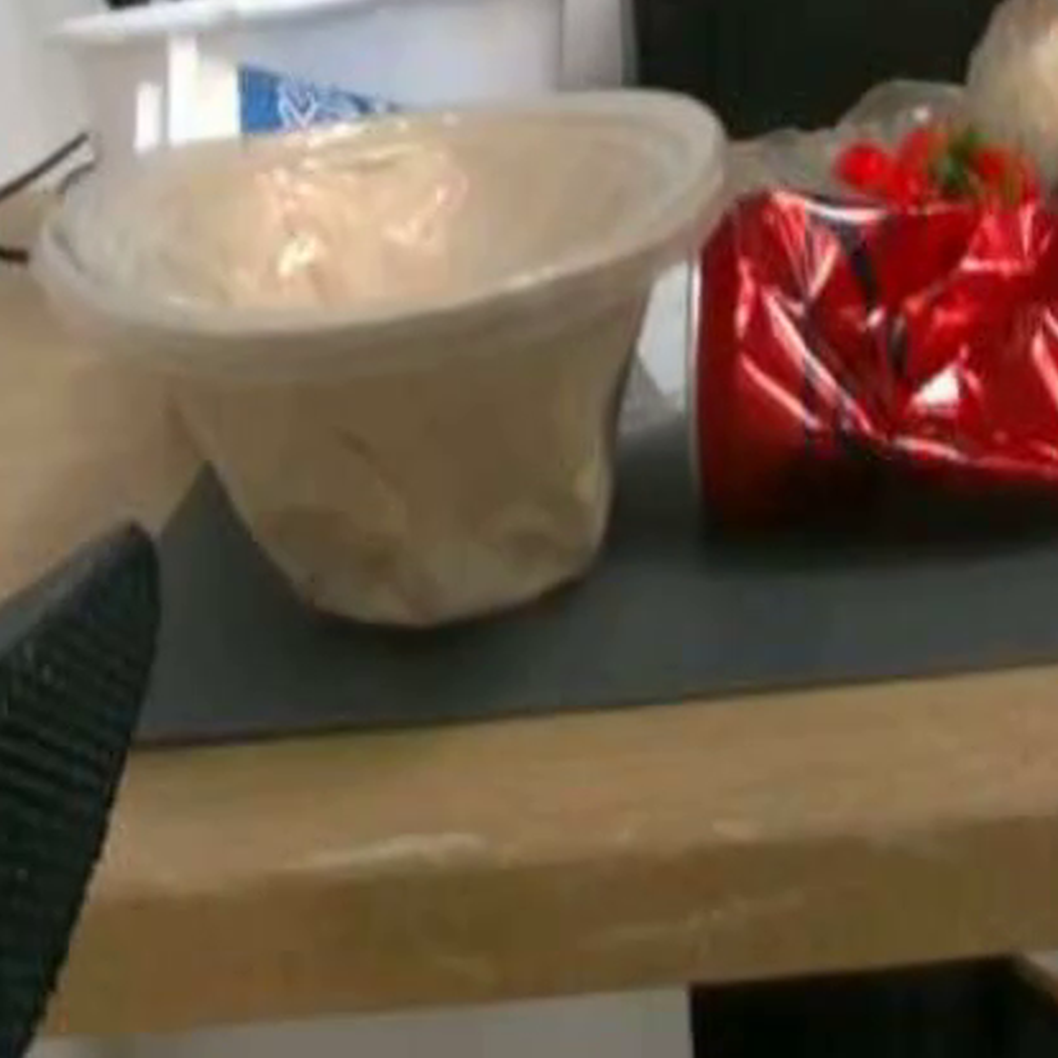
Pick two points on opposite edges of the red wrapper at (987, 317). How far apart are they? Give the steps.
Actual size ≈ 6.5 cm
Endpoints: (978, 208), (1004, 493)
Apparent size = sqrt((1004 - 978)^2 + (493 - 208)^2) = 286 px
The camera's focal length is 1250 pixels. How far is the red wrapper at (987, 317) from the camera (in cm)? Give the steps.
Depth = focal length * actual size / apparent size = 1250 * 6.5 / 286 = 28.4 cm
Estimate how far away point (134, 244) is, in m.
0.287
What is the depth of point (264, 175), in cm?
35.0
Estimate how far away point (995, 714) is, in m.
0.212
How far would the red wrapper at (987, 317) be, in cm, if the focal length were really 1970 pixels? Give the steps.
Depth = focal length * actual size / apparent size = 1970 * 6.5 / 286 = 44.8 cm
